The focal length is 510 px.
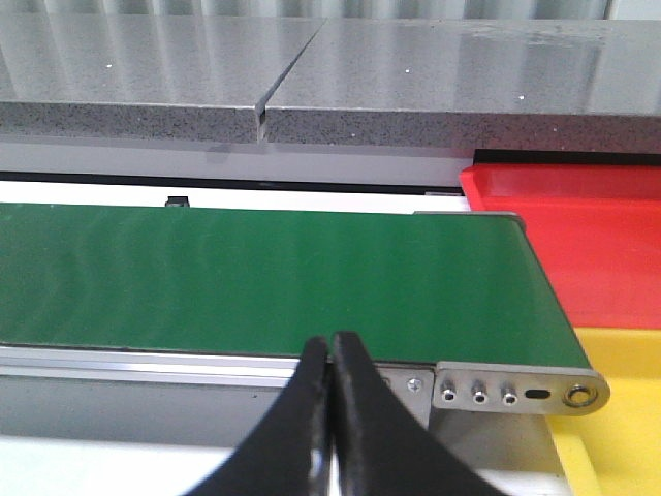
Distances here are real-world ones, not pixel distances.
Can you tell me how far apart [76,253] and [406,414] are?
1.004ft

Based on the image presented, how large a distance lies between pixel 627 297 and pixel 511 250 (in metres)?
0.140

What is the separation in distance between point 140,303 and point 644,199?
497 millimetres

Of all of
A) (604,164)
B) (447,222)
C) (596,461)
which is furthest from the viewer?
(604,164)

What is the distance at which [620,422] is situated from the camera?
0.298m

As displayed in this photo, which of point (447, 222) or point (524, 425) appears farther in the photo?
point (447, 222)

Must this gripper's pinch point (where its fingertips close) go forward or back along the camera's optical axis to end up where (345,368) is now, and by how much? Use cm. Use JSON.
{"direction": "back", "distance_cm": 2.2}

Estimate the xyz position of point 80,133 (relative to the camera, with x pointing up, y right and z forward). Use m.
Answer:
(0.108, -0.263, 0.546)

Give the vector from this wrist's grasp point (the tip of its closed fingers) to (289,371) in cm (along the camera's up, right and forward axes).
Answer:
(-3.5, -2.2, 13.5)

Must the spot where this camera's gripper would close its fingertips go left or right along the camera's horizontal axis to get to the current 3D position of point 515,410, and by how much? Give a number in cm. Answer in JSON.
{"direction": "right", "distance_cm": 8.7}

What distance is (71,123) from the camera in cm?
54.0

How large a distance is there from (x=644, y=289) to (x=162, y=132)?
467 millimetres

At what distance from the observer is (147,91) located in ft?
1.838

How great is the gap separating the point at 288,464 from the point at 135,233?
0.314 meters

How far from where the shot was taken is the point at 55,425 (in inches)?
11.32

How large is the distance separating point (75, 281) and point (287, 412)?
10.46 inches

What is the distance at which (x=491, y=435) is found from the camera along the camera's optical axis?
0.280m

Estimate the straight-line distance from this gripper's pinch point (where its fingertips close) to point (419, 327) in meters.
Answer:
0.157

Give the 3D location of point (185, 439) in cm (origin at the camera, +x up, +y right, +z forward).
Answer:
(-11.4, -7.9, 28.7)

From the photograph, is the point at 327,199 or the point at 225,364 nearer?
the point at 225,364

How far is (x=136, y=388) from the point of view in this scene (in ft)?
0.872

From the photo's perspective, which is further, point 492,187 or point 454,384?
point 492,187

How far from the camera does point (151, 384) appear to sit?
0.264m

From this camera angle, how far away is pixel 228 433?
281 mm

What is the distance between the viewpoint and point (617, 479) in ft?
0.872

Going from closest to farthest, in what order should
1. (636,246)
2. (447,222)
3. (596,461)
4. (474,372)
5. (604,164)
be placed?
(474,372) → (596,461) → (447,222) → (636,246) → (604,164)

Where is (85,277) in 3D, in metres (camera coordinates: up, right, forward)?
(-0.025, -0.146, 0.309)
